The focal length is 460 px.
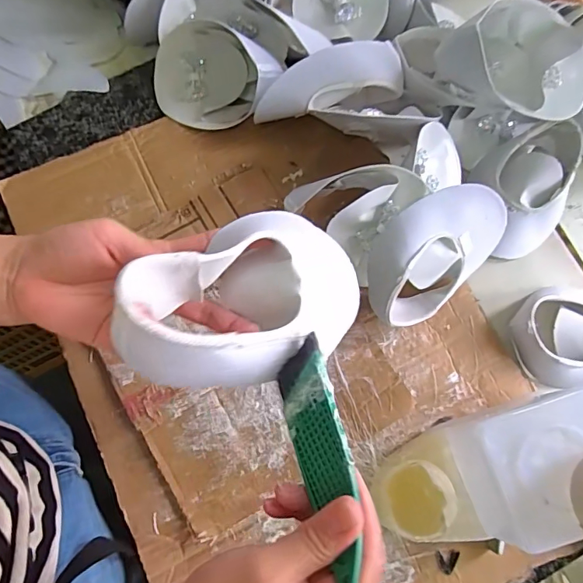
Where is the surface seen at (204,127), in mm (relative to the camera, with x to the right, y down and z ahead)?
(-106, -200, 567)

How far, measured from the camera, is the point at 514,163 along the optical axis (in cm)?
55.2

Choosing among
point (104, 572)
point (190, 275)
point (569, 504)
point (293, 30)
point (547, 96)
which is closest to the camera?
point (190, 275)

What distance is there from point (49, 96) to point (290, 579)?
2.085 ft

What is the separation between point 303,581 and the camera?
0.222 meters

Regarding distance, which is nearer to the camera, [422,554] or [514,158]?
[422,554]

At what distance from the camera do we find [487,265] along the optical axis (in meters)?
0.554

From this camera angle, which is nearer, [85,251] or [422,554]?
[85,251]

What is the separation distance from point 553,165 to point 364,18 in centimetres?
29.1

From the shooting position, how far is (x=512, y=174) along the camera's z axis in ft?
1.804

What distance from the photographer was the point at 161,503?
17.68 inches

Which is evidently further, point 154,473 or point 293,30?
point 293,30

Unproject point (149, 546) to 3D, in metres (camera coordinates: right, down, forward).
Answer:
(-0.141, 0.254, 0.437)

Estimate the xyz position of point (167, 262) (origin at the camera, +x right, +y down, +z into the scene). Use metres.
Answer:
(-0.070, -0.016, 0.257)

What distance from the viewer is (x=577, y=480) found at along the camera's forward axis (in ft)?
1.112

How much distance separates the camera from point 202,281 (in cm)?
28.0

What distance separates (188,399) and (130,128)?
343 mm

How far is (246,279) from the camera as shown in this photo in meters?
0.301

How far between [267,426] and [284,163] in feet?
1.017

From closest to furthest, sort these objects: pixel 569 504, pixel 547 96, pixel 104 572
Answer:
pixel 569 504
pixel 104 572
pixel 547 96

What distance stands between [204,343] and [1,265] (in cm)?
15.4

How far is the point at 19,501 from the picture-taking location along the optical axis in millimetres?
295

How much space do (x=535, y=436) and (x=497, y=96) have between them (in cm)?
34.6
